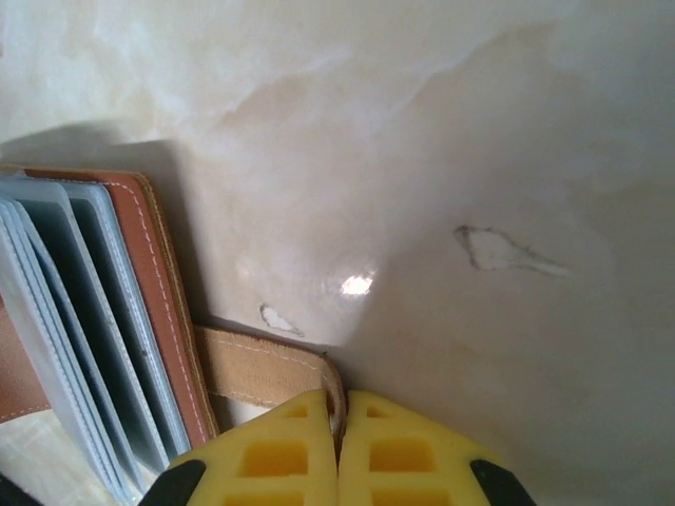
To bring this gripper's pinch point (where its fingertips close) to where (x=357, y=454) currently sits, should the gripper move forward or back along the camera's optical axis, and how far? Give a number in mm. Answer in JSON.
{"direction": "back", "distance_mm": 28}

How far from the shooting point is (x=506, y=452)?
7.7 cm

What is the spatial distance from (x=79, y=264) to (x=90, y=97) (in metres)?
0.04

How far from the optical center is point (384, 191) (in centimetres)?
6.9

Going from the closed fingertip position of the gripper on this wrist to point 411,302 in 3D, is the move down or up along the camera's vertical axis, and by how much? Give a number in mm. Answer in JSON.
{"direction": "up", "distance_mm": 27}

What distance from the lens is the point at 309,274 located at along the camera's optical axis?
85 mm

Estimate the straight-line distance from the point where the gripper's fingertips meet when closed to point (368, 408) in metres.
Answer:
0.01

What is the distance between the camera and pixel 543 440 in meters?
0.07

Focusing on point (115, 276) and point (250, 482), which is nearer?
point (250, 482)

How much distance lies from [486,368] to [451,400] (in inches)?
0.42

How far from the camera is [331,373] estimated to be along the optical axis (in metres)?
0.09

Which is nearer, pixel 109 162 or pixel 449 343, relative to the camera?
pixel 449 343

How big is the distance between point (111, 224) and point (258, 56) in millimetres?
48

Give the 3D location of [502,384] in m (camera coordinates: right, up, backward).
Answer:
(0.029, -0.022, -0.072)

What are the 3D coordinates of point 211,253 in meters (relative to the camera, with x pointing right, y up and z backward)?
(-0.030, 0.001, -0.099)

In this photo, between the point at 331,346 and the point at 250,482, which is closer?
the point at 250,482

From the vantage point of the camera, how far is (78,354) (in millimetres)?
99

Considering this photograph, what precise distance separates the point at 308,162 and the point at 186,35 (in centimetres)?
3.5

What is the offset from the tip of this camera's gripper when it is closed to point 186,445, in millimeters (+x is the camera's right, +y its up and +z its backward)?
(-41, -15, -16)

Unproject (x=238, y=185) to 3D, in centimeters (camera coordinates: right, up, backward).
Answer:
(-2.0, 1.5, -8.6)

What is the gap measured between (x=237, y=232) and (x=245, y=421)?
0.06 metres

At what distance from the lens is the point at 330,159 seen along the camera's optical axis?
0.237ft

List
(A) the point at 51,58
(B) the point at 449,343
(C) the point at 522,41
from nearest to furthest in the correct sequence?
(C) the point at 522,41 < (B) the point at 449,343 < (A) the point at 51,58

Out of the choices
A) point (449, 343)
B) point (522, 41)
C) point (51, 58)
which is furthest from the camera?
point (51, 58)

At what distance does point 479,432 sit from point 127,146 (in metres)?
0.10

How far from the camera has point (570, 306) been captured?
6.1 cm

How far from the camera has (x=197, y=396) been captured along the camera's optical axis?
4.12 inches
